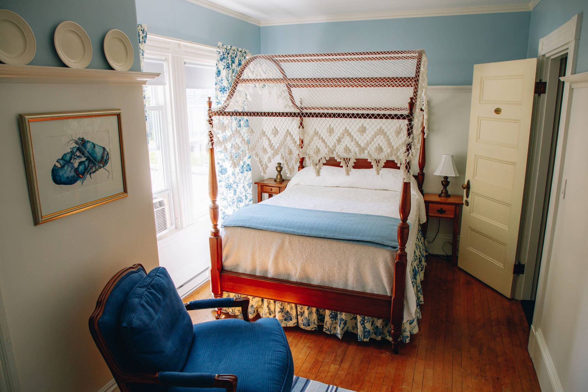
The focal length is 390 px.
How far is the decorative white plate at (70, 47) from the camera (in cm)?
177.2
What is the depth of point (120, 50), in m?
2.025
